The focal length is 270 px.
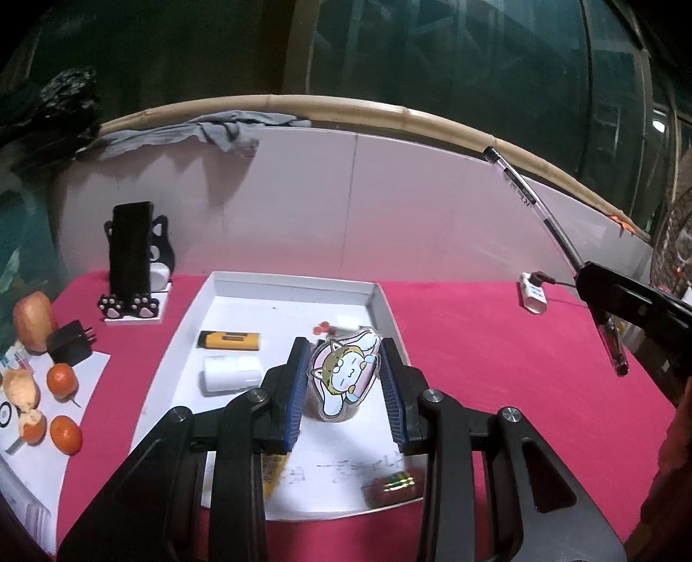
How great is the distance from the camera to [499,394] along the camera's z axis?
0.896ft

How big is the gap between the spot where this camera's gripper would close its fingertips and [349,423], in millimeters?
148

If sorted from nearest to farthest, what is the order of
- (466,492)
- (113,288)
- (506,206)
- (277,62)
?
(466,492) → (113,288) → (277,62) → (506,206)

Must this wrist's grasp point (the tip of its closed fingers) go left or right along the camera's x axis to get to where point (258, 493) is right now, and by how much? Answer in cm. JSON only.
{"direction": "left", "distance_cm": 1.9}

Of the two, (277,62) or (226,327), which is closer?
(226,327)

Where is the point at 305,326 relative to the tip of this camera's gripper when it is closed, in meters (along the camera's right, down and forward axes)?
(-0.049, 0.022, 0.218)

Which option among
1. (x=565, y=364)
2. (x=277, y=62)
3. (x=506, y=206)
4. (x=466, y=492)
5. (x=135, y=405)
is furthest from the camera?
(x=506, y=206)

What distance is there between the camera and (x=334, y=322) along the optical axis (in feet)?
1.194

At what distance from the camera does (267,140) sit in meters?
0.324

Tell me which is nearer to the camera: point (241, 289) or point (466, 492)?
point (466, 492)

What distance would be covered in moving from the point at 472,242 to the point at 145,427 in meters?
0.565

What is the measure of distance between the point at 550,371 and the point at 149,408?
0.512 metres

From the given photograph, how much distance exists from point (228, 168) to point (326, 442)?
36.4cm

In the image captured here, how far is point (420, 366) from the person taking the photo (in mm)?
312

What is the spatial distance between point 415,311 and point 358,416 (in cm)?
21.2

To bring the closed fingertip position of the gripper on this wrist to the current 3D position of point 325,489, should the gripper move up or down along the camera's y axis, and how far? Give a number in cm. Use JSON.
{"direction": "down", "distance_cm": 13.8}

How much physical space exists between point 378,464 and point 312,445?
0.063 m

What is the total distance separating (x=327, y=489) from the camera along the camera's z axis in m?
0.175

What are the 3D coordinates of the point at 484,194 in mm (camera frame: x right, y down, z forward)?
(260, -164, 422)

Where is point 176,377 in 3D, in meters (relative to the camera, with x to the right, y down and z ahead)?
(-0.177, 0.100, 0.232)

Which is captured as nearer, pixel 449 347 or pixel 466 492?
pixel 466 492

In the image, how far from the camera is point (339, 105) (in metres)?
0.341

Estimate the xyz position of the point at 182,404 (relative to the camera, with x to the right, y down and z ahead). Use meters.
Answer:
(-0.163, 0.124, 0.216)

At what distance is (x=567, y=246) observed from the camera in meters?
0.094

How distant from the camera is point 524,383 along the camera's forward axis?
28.8cm

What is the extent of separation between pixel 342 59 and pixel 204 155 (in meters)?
0.373

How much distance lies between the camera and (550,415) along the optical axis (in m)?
0.237
